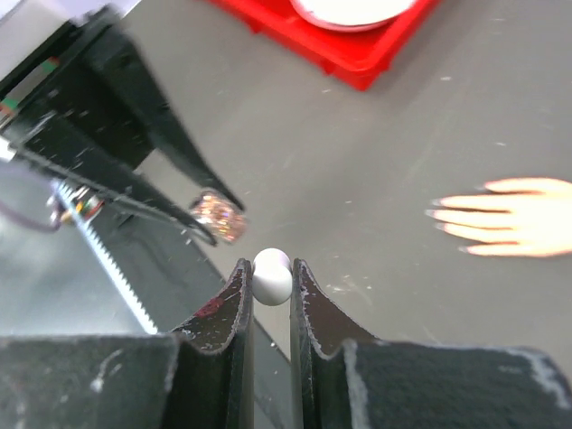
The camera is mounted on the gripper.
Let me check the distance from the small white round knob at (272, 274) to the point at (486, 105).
Around 44.8 cm
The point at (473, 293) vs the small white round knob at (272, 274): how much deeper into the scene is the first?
Around 27.9 cm
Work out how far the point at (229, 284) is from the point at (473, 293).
Around 37.9 cm
